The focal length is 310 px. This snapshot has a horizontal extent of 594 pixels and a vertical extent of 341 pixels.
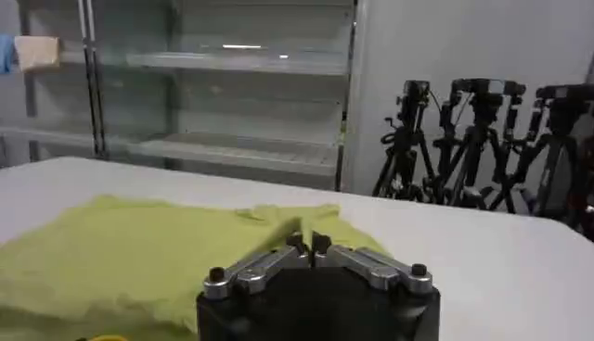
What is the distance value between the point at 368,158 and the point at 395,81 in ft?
1.386

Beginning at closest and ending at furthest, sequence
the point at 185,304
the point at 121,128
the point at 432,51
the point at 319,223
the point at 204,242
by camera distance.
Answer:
the point at 185,304, the point at 204,242, the point at 319,223, the point at 121,128, the point at 432,51

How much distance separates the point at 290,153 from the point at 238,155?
21.8 cm

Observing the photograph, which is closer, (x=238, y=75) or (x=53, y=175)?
(x=53, y=175)

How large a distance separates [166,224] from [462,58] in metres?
1.574

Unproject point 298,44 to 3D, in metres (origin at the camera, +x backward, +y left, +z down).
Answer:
(-1.469, 0.011, -0.635)

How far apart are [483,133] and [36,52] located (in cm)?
186.1

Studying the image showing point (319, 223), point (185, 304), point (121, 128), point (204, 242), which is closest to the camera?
point (185, 304)

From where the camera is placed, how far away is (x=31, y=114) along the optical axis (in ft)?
5.913

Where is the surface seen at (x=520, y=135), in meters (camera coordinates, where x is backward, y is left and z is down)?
(-1.385, -0.999, -0.185)

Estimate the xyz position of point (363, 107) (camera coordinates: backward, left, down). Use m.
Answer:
(-1.613, -0.329, -0.364)

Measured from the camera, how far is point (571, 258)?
0.457 meters

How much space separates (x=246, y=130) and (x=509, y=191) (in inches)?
47.46

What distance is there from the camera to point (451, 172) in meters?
1.196

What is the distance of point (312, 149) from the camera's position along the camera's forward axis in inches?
54.77

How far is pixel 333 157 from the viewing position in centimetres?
128.7

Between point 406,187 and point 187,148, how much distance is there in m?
0.897

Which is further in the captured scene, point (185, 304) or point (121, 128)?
point (121, 128)

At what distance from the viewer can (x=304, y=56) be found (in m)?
1.473

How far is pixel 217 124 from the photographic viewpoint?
1.602m

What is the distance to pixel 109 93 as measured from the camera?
1.217 m

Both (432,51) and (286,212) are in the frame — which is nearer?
(286,212)

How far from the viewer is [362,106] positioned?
1.611 meters
